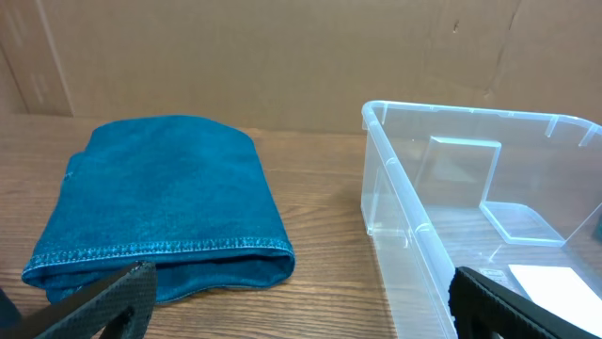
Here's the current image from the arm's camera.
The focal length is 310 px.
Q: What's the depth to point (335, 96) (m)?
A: 0.60
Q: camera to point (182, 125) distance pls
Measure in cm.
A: 44
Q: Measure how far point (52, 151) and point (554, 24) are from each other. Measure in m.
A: 0.88
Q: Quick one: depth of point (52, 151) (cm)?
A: 48
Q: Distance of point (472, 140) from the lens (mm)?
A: 388
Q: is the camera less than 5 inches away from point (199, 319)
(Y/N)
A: N.
